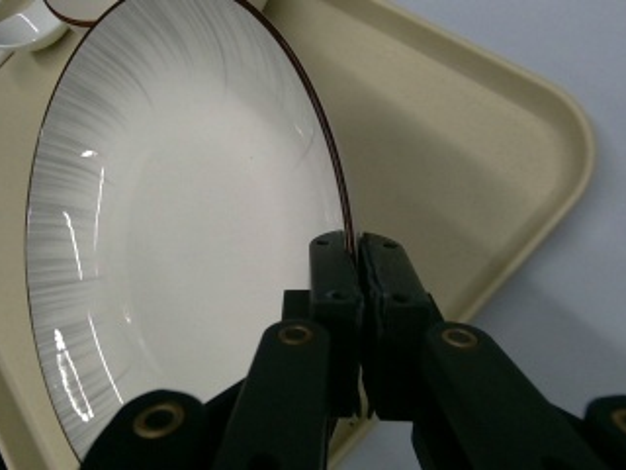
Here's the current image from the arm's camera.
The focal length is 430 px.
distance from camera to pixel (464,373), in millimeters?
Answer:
~62 mm.
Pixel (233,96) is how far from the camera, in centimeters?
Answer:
~15.8 cm.
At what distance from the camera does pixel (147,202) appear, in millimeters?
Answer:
~187 mm.
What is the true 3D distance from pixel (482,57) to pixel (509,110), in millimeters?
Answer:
~24 mm.
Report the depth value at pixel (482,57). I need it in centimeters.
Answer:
~17.3 cm.
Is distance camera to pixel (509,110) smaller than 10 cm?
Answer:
No.
